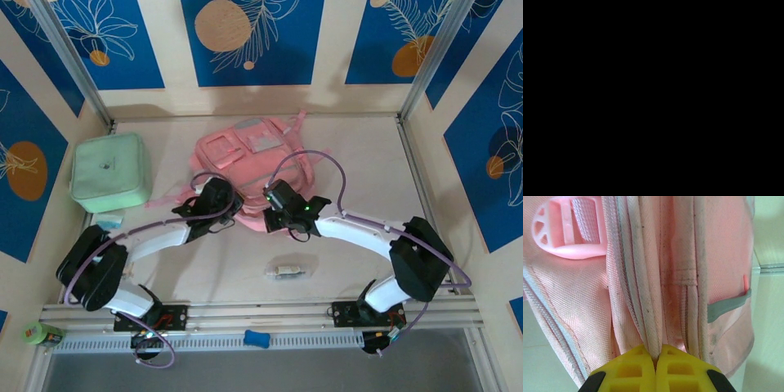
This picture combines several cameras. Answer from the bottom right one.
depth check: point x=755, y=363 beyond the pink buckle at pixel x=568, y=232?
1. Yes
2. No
1.

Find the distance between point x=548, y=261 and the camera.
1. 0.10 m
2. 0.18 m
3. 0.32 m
1.

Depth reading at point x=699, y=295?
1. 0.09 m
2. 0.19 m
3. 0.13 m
1.

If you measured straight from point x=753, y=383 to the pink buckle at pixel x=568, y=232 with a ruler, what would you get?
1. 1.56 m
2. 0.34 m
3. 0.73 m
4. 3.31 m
3.

